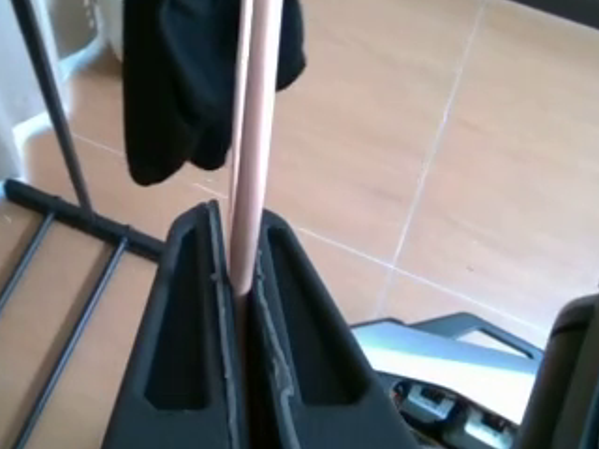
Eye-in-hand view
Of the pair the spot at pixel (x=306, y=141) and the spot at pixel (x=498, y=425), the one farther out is the spot at pixel (x=306, y=141).
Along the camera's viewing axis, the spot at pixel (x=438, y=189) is 139 cm out.
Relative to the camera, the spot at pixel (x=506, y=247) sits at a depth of 136 cm.
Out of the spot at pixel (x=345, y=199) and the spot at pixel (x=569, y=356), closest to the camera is the spot at pixel (x=569, y=356).
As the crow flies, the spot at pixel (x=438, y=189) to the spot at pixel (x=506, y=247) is 18 cm.
